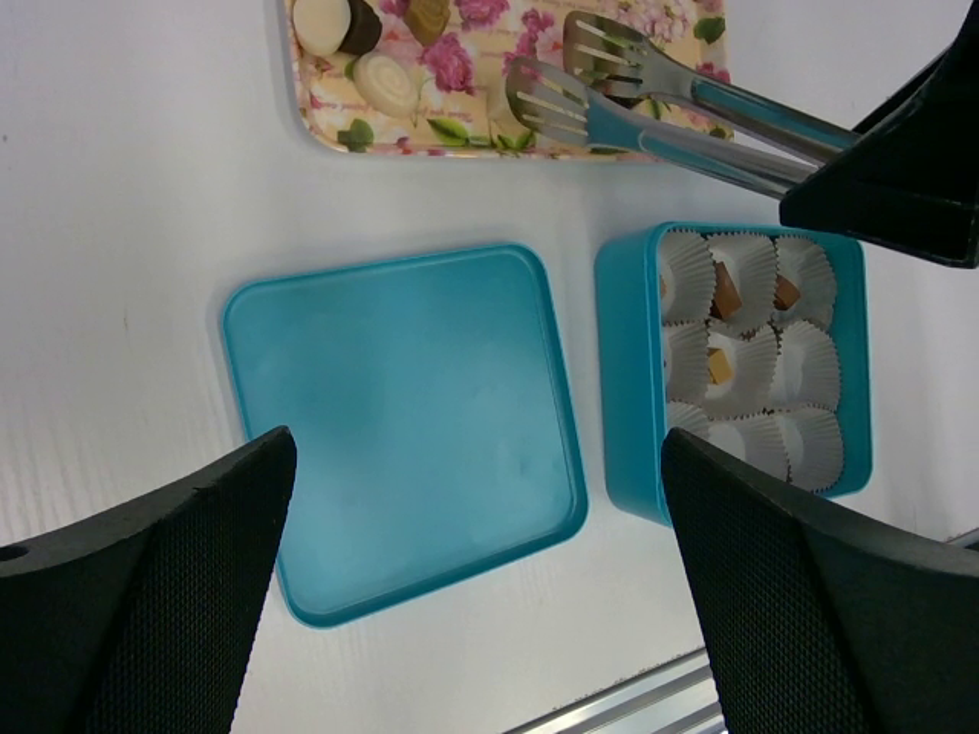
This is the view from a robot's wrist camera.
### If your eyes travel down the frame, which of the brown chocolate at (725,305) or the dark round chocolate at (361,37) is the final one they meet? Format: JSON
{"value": "the brown chocolate"}

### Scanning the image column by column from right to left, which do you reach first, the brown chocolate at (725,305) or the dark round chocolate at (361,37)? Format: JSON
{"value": "the brown chocolate"}

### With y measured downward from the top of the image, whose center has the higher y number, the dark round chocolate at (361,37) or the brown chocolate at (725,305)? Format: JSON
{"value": "the brown chocolate"}

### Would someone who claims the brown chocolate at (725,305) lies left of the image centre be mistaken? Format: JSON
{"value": "yes"}

